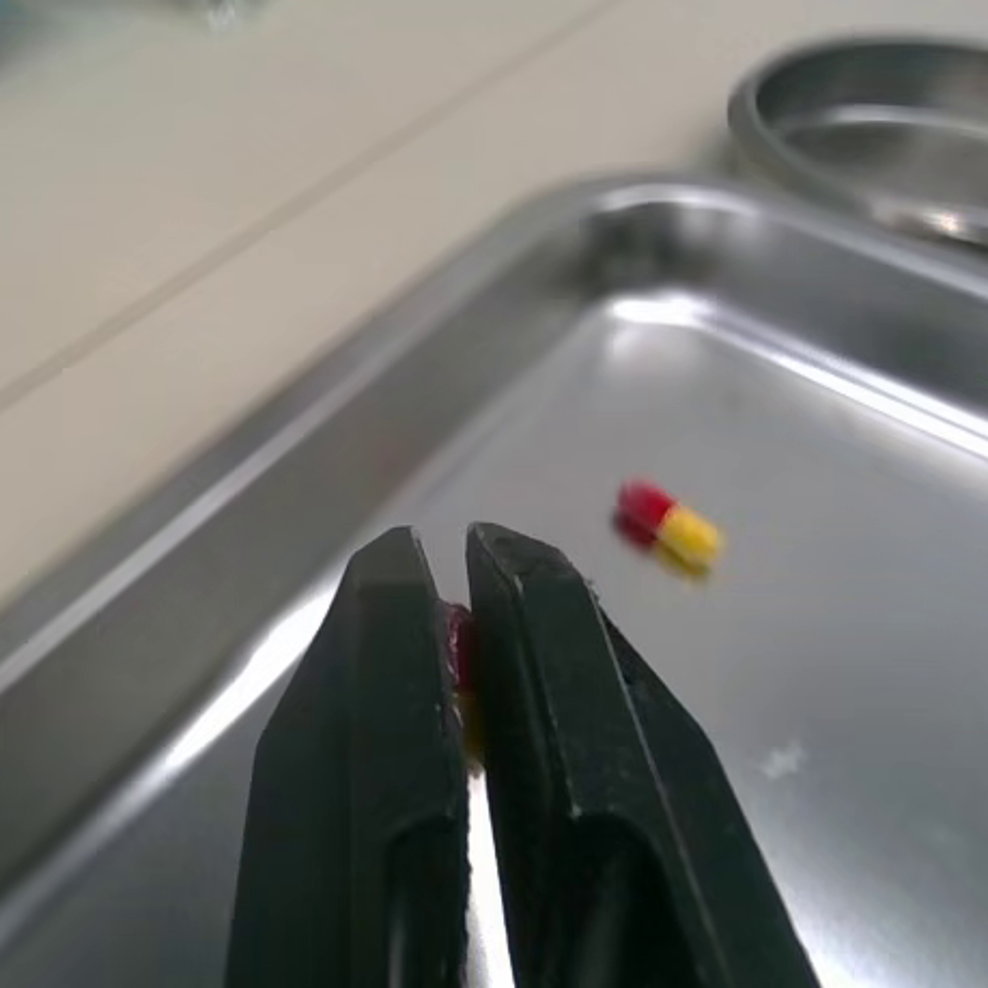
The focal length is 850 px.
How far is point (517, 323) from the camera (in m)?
0.186
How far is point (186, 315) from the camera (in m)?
0.199
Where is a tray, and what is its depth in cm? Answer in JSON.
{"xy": [842, 386], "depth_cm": 18.4}
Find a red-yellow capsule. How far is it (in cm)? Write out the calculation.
Pixel: (646, 509)
Edge pixels: (617, 493), (716, 559)
Size in pixels = √((716 - 617)² + (559 - 493)²) = 119 px
True size ≈ 2.1 cm
Distance = focal length × true size / size in pixels = 850 × 2.1 / 119 = 15.0 cm
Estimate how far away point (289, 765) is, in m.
0.066
